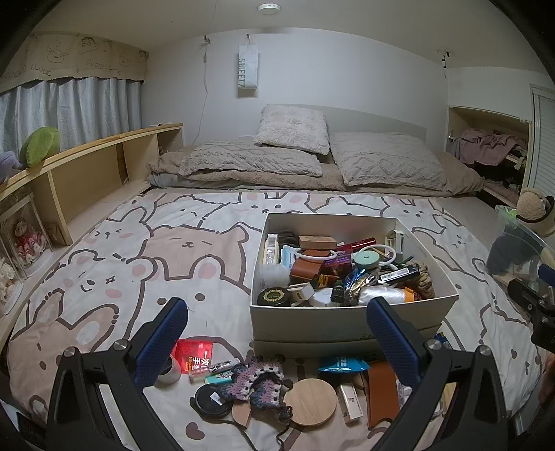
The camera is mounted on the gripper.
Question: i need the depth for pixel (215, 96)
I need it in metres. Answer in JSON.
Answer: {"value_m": 1.086}

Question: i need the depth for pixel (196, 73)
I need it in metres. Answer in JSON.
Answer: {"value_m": 0.986}

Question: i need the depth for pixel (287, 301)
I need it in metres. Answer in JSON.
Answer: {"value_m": 0.293}

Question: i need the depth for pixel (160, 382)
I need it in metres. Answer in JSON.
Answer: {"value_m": 0.220}

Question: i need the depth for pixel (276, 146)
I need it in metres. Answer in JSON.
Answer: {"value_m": 1.032}

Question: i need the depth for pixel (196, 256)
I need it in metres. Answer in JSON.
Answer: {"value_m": 0.506}

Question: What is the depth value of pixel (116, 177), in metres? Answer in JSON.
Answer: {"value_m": 0.908}

